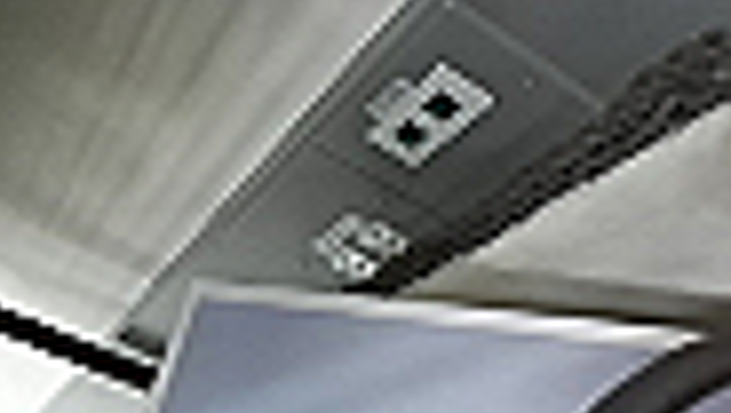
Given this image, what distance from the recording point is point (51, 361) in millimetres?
863

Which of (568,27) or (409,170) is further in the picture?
(409,170)

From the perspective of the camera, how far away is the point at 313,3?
0.38 meters

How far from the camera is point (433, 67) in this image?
1.094ft

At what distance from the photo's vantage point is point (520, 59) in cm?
31.8

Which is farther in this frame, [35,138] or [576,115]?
[35,138]

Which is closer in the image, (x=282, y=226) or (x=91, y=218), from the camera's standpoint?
(x=282, y=226)

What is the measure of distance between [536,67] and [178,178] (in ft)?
1.00

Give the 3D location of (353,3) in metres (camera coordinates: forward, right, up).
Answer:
(0.370, -0.006, 0.107)

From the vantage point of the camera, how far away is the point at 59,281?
710 mm

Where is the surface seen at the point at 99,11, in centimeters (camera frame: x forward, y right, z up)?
(41.9, -15.7, 11.5)

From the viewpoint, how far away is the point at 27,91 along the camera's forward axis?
494 mm

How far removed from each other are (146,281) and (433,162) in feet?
1.25

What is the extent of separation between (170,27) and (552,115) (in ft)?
0.75

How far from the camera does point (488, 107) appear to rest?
0.34 meters

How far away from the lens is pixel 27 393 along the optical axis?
38.51 inches

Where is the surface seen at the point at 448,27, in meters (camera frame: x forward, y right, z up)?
(0.315, 0.038, 0.081)

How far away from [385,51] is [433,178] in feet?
0.28

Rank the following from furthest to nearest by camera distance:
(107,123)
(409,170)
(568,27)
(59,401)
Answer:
(59,401) → (107,123) → (409,170) → (568,27)

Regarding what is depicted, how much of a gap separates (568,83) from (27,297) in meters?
0.65

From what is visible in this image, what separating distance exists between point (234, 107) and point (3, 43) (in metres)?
0.16

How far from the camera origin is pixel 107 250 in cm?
63.8

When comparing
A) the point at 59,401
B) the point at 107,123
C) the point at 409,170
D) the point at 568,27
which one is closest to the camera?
the point at 568,27
